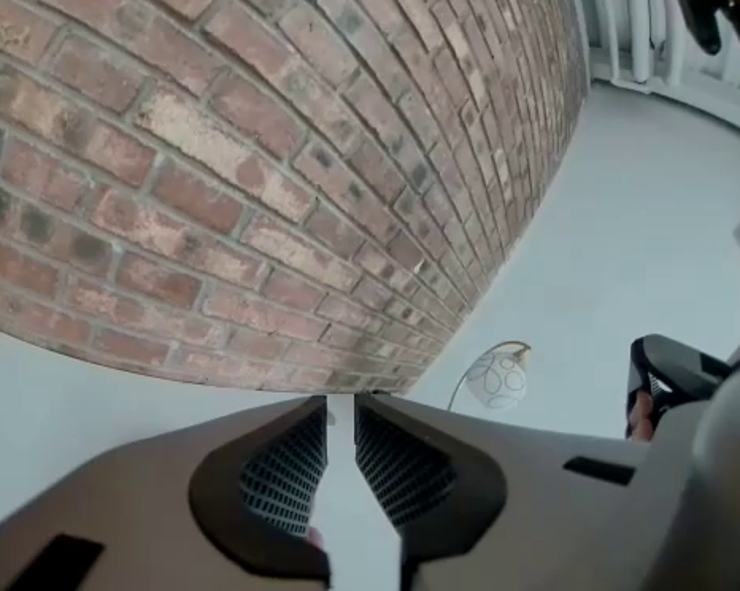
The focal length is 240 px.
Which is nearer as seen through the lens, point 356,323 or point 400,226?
point 400,226

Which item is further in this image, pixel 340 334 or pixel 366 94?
pixel 340 334

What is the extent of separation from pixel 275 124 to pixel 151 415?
407 mm

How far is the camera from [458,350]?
0.931 m

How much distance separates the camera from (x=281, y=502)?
0.224 ft

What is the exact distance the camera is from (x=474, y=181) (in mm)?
505

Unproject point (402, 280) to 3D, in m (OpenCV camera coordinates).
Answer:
(0.072, -0.033, 0.525)

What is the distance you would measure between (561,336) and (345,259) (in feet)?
2.902

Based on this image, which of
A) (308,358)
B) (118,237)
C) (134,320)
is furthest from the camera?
(308,358)

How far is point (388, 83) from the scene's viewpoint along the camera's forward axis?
0.872 ft

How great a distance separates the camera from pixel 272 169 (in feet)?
0.804

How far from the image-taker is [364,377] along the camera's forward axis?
2.189 feet

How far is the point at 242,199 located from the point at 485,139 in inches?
20.21

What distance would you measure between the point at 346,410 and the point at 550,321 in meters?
0.798

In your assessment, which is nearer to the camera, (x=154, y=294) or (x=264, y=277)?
(x=154, y=294)

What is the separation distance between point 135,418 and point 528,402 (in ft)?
3.605

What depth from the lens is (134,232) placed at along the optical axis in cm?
18.1

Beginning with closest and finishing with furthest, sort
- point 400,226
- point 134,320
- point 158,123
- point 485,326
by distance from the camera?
1. point 158,123
2. point 134,320
3. point 400,226
4. point 485,326

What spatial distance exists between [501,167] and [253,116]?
1.972 ft

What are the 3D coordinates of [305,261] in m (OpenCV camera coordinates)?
(-0.096, -0.051, 0.346)

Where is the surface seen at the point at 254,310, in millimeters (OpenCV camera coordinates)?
(-171, 24, 333)

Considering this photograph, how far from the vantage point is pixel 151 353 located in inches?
10.07

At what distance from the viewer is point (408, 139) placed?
338 millimetres
